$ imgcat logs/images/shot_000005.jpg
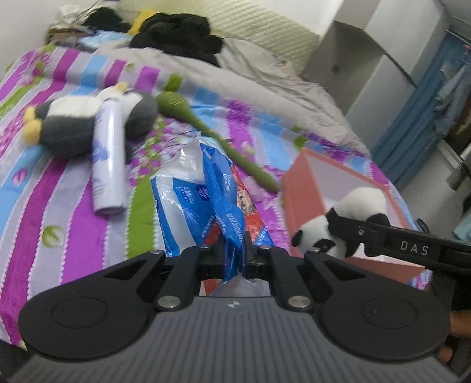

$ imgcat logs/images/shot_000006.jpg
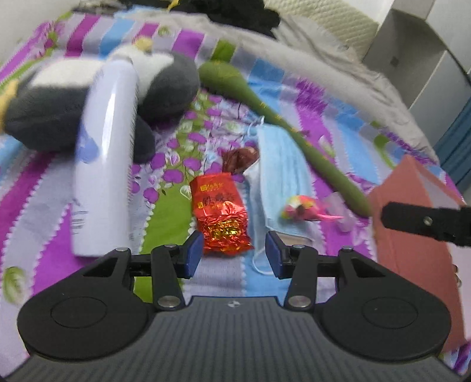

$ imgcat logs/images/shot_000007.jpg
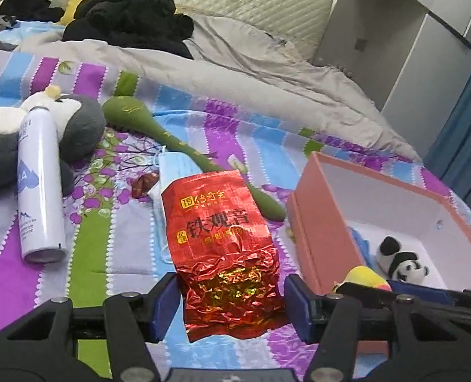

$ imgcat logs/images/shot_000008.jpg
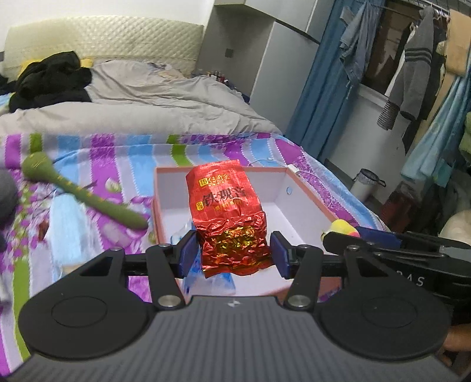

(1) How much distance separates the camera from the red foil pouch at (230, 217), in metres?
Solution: 0.152
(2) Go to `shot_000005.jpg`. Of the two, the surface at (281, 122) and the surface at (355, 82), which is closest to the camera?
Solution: surface at (281, 122)
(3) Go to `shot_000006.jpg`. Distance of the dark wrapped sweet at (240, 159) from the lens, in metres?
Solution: 0.285
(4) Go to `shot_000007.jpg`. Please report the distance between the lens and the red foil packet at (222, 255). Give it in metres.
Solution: 0.151
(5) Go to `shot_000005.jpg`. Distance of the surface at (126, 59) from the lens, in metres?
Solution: 0.587
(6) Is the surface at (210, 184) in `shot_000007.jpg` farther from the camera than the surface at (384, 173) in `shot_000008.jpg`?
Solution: No
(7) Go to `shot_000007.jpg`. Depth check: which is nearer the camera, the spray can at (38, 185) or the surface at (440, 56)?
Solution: spray can at (38, 185)
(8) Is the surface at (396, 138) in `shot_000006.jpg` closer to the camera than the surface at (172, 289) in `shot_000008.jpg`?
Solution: No
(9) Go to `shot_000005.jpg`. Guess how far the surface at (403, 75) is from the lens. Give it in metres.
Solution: 1.529
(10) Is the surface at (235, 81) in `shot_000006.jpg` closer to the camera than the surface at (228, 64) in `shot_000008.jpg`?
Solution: Yes
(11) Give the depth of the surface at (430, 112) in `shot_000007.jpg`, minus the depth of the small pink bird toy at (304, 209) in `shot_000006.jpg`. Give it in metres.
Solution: 1.828
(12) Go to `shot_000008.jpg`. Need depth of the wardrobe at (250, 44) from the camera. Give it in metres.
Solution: 1.783
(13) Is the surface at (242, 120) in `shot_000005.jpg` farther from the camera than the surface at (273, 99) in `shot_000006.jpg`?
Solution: Yes
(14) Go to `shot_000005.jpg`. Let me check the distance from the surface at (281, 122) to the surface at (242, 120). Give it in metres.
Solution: 0.161
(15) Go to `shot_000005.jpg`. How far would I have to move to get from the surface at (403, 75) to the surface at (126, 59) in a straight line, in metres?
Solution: 2.387
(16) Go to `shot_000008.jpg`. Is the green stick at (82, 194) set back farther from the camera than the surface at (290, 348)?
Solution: Yes
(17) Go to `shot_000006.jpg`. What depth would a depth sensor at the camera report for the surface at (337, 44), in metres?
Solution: 0.819
